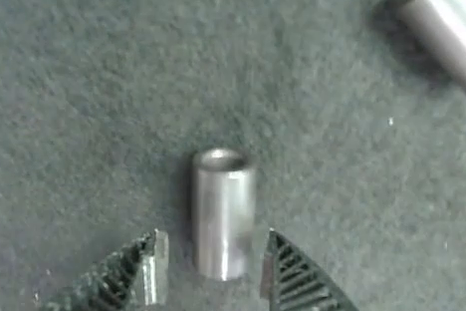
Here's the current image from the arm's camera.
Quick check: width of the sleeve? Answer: Just about 1.9 cm.
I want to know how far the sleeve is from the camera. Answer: The sleeve sits about 13.4 cm away.
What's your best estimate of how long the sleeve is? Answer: Somewhere around 4.2 cm.
